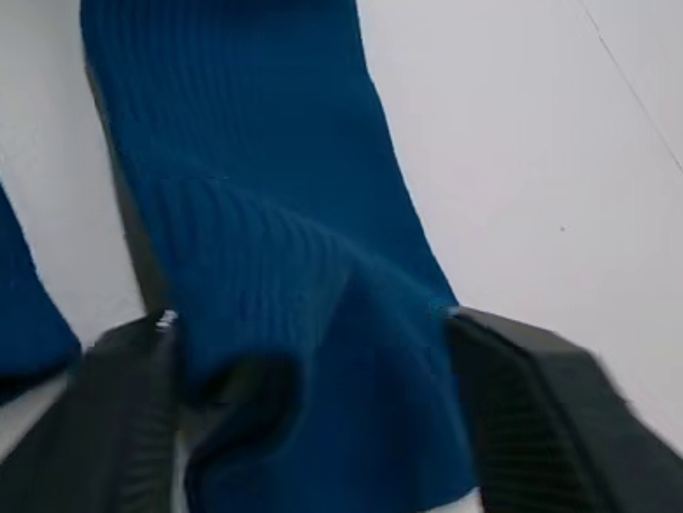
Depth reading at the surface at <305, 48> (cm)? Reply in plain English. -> Estimated at 15.9 cm.
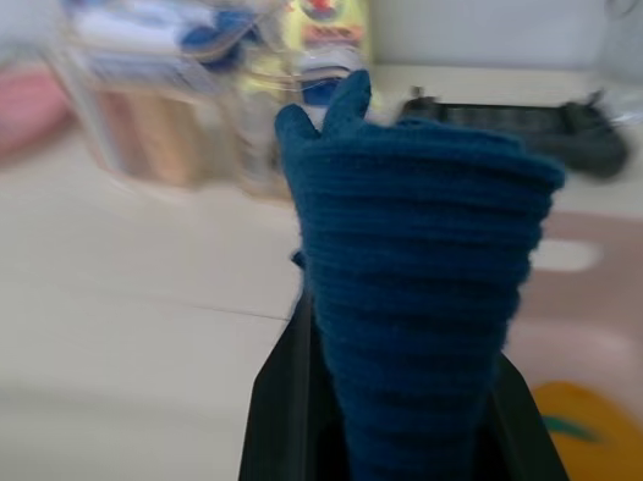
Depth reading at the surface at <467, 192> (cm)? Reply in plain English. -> Estimated at 5.4 cm.
